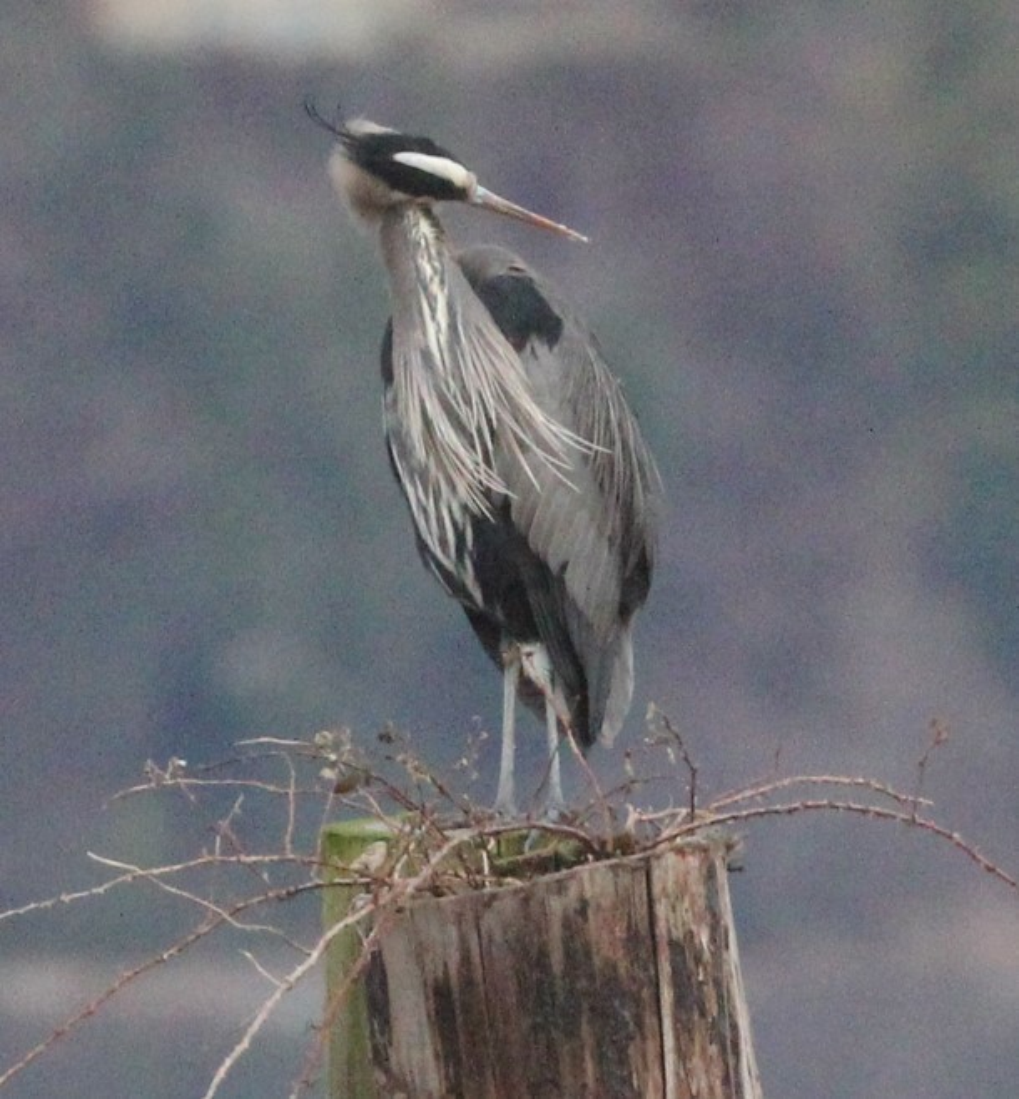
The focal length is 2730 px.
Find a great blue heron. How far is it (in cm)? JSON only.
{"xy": [505, 448], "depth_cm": 306.9}
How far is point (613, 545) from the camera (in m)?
3.21
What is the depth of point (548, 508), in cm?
309.3
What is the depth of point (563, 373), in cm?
310.4
